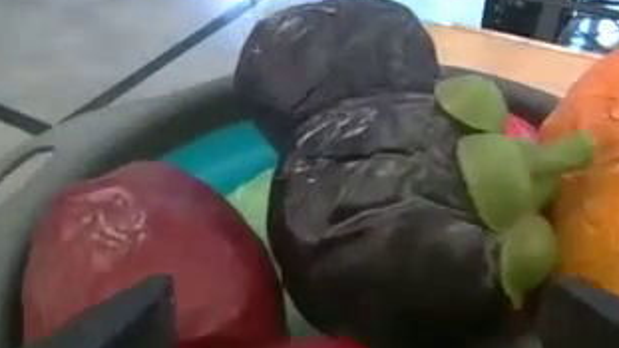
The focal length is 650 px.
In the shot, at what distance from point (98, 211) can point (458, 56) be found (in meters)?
0.320

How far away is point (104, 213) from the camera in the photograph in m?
0.142

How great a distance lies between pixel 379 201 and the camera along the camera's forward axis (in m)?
0.130

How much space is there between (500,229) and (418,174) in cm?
1.9

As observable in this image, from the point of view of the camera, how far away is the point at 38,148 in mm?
211

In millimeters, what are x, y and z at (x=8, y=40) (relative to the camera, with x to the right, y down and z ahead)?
(-1223, -542, 2630)

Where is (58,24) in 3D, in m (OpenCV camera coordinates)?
(-1.061, -0.630, 2.739)

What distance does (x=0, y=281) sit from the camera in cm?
16.1

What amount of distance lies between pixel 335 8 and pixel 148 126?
7.6cm

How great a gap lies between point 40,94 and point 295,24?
7.635 ft

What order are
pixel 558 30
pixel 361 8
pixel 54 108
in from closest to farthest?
pixel 361 8, pixel 558 30, pixel 54 108

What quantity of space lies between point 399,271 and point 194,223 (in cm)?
4.6

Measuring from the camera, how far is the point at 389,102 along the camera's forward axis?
14.0cm

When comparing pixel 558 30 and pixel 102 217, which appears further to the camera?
pixel 558 30

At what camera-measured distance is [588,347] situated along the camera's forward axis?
9.0 centimetres

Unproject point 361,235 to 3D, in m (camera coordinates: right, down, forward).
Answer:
(0.010, 0.012, 0.130)

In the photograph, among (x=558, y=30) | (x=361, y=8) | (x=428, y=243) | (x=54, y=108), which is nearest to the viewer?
(x=428, y=243)

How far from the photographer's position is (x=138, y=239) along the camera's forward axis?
135mm

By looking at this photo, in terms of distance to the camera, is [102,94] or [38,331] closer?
[38,331]

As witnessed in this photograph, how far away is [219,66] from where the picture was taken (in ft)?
7.969

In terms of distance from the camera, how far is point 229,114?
0.787ft

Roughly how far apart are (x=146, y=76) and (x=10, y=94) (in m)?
0.480

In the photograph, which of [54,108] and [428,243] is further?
[54,108]
